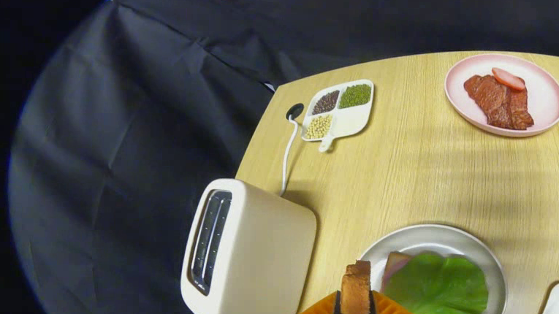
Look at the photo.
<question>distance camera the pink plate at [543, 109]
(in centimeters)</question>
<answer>19.0 cm</answer>
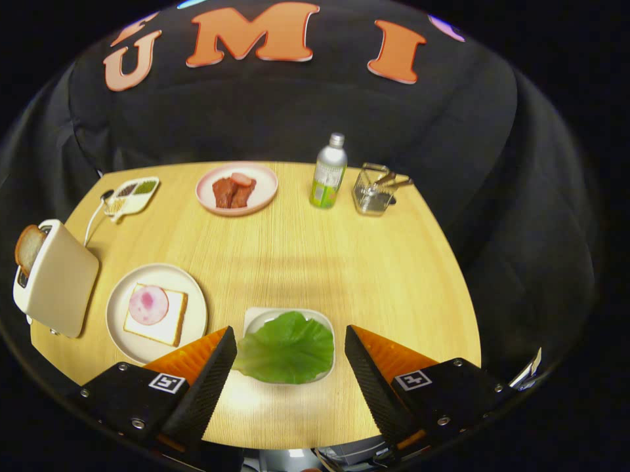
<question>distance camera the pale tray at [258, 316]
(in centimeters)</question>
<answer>30.4 cm</answer>
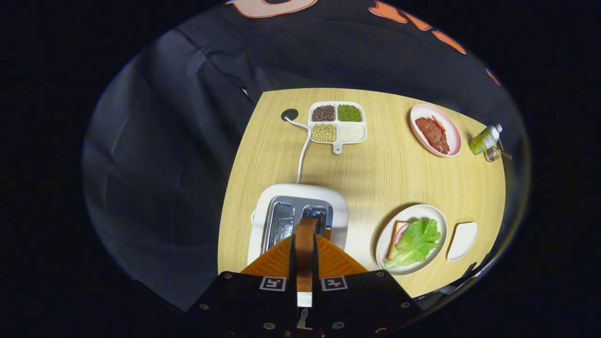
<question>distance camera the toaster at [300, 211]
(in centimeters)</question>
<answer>18.8 cm</answer>
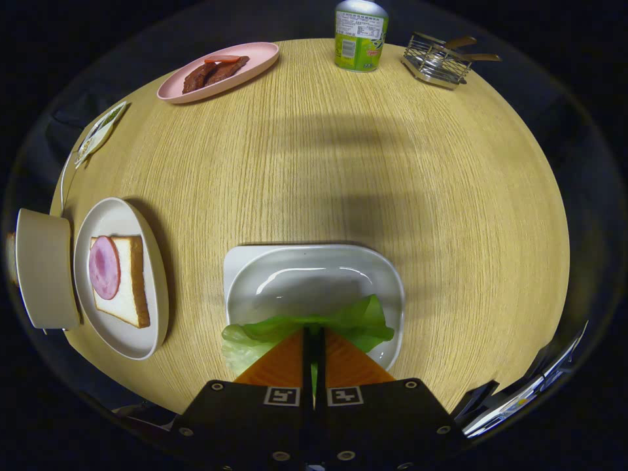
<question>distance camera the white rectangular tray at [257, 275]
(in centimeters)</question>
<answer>16.5 cm</answer>
